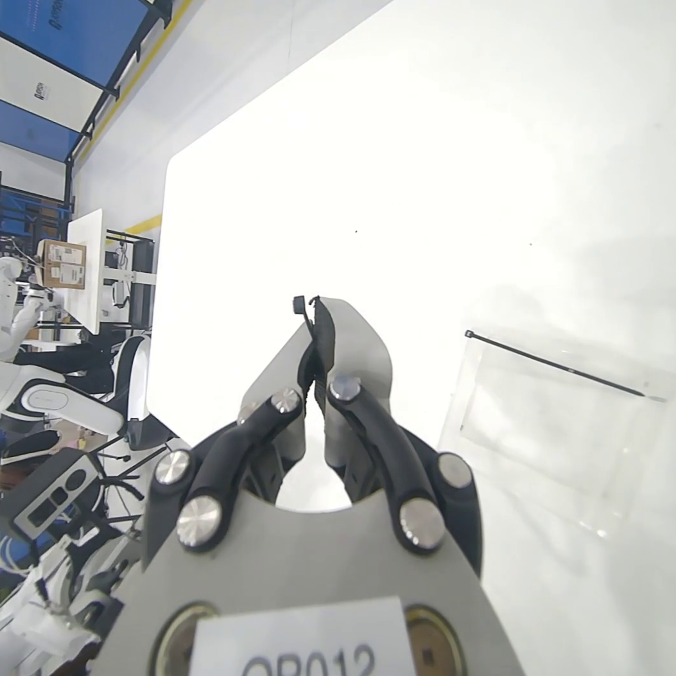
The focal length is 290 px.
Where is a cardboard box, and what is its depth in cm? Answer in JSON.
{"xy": [60, 267], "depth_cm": 139.9}
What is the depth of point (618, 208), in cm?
17.7
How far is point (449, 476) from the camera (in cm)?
6.9
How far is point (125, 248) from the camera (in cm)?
268.5
